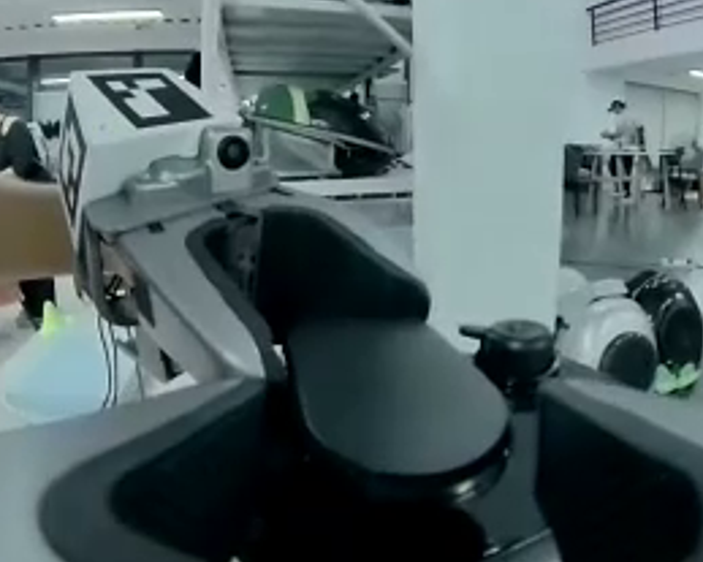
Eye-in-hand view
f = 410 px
1. Which one is closer to the lens, the spot at pixel <223, 207> or the spot at pixel <232, 343>, in this image?
spot at pixel <232, 343>
2. From the camera, how far is the spot at pixel <652, 177>, in cm? Leave out the unit.
484.4
3. Tell me if the spot at pixel <392, 20> is beyond 60cm from the camera.
Yes
4. How far does the camera sit from the spot at pixel <443, 392>, in cm? Leave out the unit.
12.2
